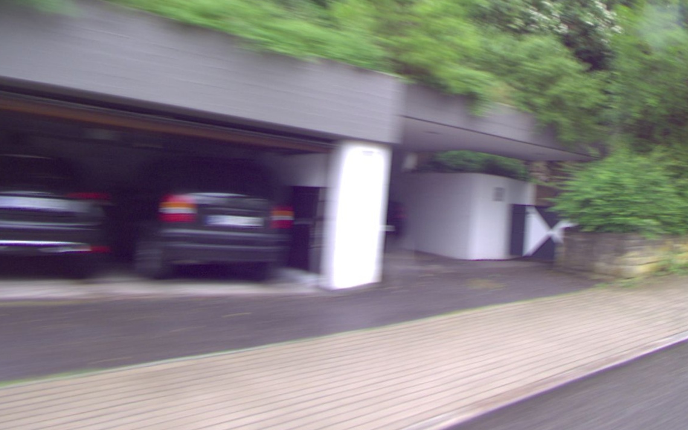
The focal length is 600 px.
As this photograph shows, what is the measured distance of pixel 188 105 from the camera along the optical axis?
21.3 ft

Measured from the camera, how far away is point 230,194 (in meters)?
7.79

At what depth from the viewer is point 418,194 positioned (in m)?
13.3

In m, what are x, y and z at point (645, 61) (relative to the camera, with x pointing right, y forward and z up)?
(4.88, 9.17, 2.38)

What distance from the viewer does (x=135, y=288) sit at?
6971 mm

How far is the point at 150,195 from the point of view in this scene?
8167mm

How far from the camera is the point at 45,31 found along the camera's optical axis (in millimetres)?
5765

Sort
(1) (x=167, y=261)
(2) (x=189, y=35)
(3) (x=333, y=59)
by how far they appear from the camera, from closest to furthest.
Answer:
1. (2) (x=189, y=35)
2. (3) (x=333, y=59)
3. (1) (x=167, y=261)

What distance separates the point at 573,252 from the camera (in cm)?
1008

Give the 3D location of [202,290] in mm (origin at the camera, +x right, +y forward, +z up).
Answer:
(-1619, 7209, -830)

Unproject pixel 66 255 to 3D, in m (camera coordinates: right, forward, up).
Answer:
(-3.29, 7.63, -0.46)

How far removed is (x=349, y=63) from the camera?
7.46 m

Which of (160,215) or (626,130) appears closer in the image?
(160,215)

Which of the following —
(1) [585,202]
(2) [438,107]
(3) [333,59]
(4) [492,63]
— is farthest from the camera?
(4) [492,63]

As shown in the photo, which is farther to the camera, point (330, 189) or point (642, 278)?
point (642, 278)

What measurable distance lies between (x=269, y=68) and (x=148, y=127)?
1492mm

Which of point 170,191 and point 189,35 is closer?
point 189,35

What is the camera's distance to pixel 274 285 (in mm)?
7971

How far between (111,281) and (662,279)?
801 centimetres

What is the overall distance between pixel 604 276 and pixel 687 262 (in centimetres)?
184

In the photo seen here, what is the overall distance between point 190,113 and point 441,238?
698cm

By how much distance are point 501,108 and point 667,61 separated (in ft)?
9.77

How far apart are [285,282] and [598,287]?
456cm
